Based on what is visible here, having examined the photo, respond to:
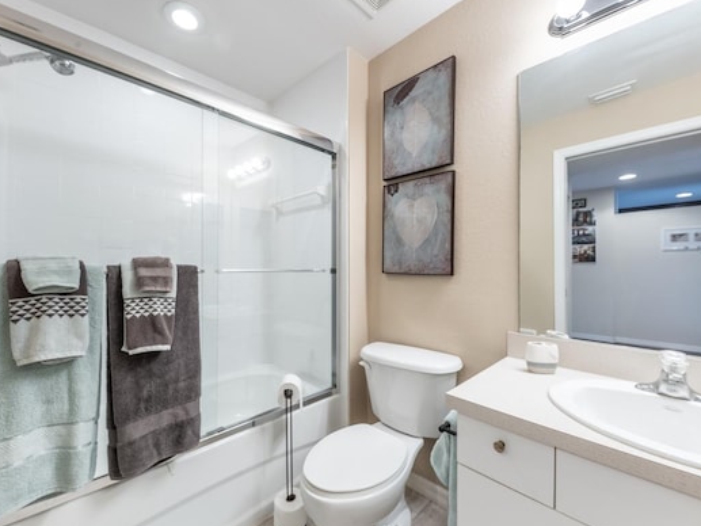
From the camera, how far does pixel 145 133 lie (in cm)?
155

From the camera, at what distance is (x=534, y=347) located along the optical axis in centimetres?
115

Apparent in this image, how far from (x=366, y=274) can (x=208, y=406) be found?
1056 millimetres

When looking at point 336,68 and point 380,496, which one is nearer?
point 380,496

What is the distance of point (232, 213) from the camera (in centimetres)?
181

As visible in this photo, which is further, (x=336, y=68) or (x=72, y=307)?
(x=336, y=68)

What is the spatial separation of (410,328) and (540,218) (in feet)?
2.56

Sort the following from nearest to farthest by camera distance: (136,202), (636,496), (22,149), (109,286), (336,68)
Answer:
(636,496) < (109,286) < (22,149) < (136,202) < (336,68)

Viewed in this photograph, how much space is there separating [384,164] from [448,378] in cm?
112

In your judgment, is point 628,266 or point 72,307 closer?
point 72,307

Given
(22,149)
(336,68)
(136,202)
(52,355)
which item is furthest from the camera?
(336,68)

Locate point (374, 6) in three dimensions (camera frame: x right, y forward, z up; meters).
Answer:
(0.10, 1.45, 1.19)

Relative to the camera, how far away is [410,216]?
1.64m

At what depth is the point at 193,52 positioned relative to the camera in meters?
1.69

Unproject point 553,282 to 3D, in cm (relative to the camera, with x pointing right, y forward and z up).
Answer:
(75, 125, -7)

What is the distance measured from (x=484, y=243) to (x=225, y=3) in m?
1.59

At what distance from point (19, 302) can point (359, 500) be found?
1171 mm

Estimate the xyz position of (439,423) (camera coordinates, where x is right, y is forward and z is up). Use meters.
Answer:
(0.37, 1.40, -0.69)

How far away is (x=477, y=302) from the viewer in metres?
1.44

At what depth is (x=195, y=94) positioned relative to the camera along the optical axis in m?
1.24

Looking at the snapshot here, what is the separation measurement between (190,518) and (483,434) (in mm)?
1142

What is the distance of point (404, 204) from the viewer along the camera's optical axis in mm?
1663

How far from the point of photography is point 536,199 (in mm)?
1276
